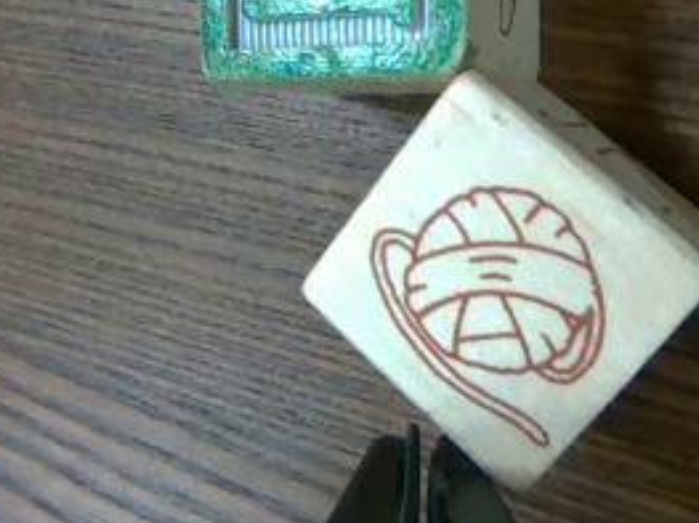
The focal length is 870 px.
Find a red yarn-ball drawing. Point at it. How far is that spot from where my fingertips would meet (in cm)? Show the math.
Where the fingertips would meet: at (420, 476), depth: about 9.5 cm
Red yarn-ball drawing: at (487, 280), depth: about 8.1 cm
Forward = object depth - fingertip depth = 8.1 - 9.5 = -1.4 cm
Right of the fingertips: about 0.6 cm
Down from the fingertips: about -2.4 cm
Distance = sqrt(forward^2 + right^2 + down^2) = sqrt((-1.4)^2 + 0.6^2 + (-2.4)^2) = 2.8 cm
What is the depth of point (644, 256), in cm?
7.6
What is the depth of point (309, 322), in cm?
12.2
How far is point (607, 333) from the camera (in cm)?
7.7
